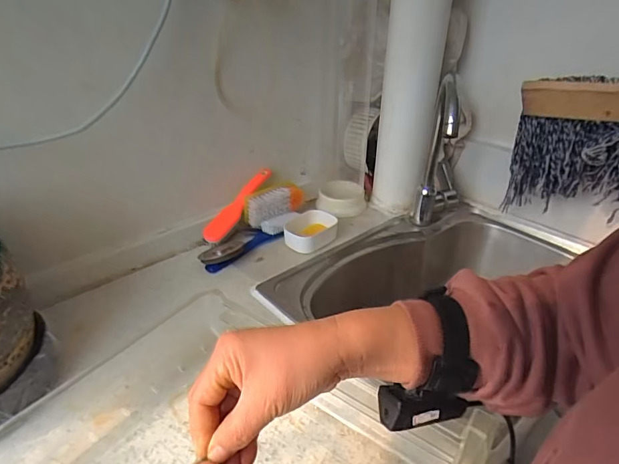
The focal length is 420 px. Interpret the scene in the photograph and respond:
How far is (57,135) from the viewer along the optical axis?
58.7cm

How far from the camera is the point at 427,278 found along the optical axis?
915 millimetres

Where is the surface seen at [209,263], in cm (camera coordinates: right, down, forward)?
(-17.0, 5.3, 72.4)

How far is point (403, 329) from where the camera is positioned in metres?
0.310

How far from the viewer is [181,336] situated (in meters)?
0.590

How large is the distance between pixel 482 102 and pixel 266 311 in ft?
1.900

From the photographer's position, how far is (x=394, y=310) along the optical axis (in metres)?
0.324

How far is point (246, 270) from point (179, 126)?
0.264 metres

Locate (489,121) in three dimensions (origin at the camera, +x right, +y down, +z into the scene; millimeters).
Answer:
(363, -223, 855)

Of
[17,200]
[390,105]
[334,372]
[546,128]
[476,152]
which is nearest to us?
[334,372]

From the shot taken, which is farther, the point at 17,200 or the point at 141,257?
the point at 141,257

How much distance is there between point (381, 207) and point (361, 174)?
90mm

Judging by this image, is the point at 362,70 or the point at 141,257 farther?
the point at 362,70

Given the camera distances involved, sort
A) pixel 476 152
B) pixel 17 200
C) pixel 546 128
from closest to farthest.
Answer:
pixel 17 200
pixel 546 128
pixel 476 152

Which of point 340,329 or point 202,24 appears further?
point 202,24

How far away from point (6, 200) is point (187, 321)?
30.0 centimetres

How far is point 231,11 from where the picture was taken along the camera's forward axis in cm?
66.5

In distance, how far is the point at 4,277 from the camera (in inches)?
18.16

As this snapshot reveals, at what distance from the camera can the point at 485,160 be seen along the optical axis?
0.908m

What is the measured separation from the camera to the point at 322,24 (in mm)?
750

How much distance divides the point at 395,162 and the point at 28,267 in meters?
0.670

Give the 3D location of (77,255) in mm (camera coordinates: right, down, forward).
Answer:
(-367, 37, 671)

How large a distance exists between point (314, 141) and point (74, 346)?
0.576 m
